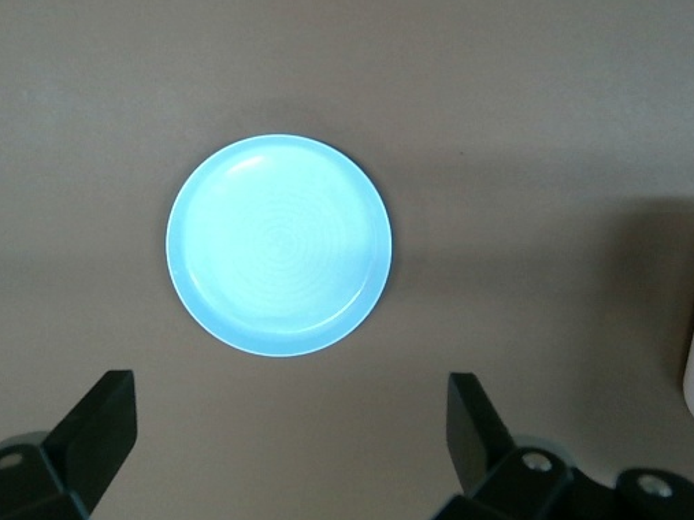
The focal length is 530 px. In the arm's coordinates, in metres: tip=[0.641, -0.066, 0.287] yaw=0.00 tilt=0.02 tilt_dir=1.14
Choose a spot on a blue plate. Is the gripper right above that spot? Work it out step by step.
Blue plate: at (279, 247)
Spot straight below the gripper: (310, 252)
Error right in the image: about -0.026 m
Error up in the image: about 0.005 m
Image right, in the arm's axes = (cos(yaw), sin(yaw)) = (cos(0.00), sin(0.00)) = (1.000, 0.000)
Image up, in the arm's axes = (-sin(yaw), cos(yaw)) = (0.000, 1.000)
Move = error right * image right + error up * image up = -0.026 * (1.000, 0.000) + 0.005 * (0.000, 1.000) = (-0.026, 0.005) m
Goal = tip + move = (0.641, -0.066) + (-0.026, 0.005) = (0.615, -0.061) m
Length of the move = sqrt((-0.026)^2 + 0.005^2) = 0.026 m
Lined up (within 0.02 m)? 0.026 >= 0.02, so no
